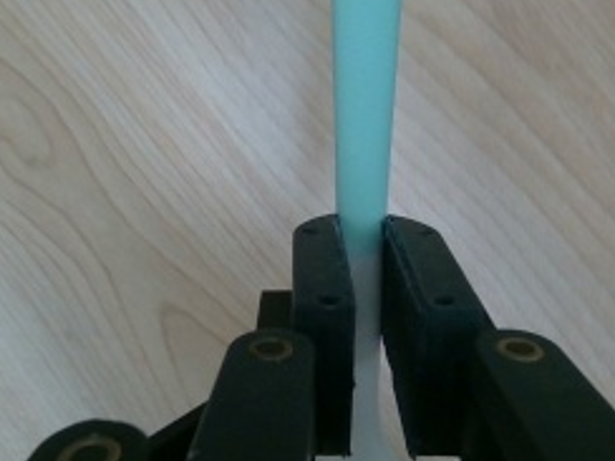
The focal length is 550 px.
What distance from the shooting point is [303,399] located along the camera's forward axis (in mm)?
62

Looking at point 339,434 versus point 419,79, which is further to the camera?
point 419,79

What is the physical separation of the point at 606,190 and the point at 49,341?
0.553 ft

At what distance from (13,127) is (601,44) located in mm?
177

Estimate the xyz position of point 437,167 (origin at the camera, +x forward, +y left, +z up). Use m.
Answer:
(0.162, -0.038, 0.019)

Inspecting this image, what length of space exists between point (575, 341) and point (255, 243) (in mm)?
99

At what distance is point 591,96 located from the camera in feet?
0.542

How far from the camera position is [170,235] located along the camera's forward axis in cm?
15.7

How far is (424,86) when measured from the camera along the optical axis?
0.534ft

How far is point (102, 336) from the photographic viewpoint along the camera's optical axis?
15.4 centimetres

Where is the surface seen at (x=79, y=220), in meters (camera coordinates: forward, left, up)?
(0.156, 0.065, 0.003)

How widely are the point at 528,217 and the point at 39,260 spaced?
0.142m

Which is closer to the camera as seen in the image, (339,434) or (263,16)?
(339,434)

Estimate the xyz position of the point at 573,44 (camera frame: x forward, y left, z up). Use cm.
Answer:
(16.6, -8.2, 5.7)

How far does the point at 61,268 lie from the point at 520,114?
14.1 centimetres

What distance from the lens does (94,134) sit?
0.517 feet

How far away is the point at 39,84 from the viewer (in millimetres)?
158

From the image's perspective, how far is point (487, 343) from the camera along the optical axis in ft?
0.234

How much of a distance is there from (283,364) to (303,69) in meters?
0.114

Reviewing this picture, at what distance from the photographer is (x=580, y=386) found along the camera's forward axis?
62 millimetres

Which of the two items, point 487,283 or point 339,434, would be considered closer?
point 339,434
